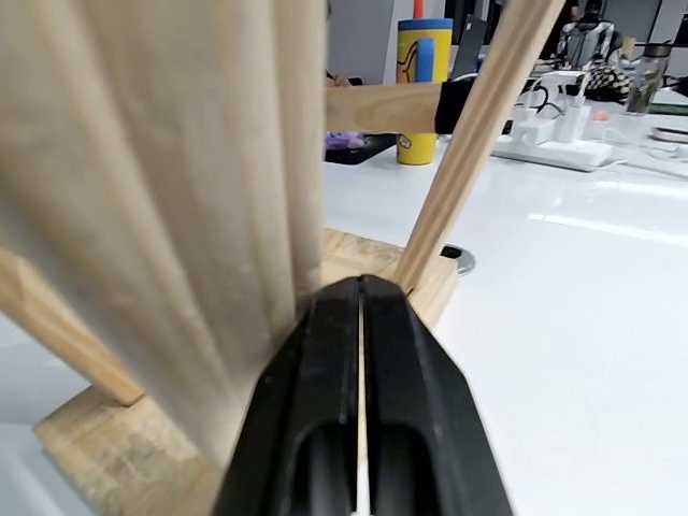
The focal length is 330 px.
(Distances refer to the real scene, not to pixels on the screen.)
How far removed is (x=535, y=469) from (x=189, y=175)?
0.186 m

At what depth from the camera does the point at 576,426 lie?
170 mm

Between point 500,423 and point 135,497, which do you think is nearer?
point 135,497

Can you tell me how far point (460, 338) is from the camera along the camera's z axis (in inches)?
8.85

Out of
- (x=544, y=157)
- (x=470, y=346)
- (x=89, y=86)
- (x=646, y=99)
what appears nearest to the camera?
(x=89, y=86)

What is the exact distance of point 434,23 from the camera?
45.9cm

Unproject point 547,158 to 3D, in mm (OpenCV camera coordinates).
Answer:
(335, -193, 551)

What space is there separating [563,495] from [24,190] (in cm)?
20.6

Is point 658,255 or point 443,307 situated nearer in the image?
point 443,307

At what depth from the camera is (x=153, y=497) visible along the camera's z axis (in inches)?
4.96

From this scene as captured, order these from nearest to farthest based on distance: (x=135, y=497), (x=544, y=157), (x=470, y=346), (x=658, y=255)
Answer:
(x=135, y=497) → (x=470, y=346) → (x=658, y=255) → (x=544, y=157)

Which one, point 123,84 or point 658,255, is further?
point 658,255

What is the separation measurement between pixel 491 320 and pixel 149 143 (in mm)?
235

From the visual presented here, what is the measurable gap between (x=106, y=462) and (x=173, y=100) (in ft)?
0.506

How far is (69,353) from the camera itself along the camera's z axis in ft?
0.446

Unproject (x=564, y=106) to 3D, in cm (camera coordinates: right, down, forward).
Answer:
(37.0, -28.4, 55.8)

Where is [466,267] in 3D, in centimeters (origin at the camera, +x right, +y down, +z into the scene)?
(10.6, -0.6, 29.5)

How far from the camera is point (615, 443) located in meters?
0.161

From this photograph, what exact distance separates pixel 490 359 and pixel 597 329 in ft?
0.285

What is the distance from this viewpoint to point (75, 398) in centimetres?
16.2

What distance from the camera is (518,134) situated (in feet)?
1.927

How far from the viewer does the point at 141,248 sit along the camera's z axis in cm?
6.5

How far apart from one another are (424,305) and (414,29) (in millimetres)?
452
